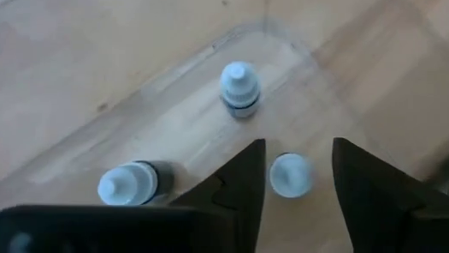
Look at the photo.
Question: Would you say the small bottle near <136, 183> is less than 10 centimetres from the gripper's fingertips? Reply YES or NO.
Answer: YES.

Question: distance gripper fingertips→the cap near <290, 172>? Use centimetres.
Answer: 1 centimetre.

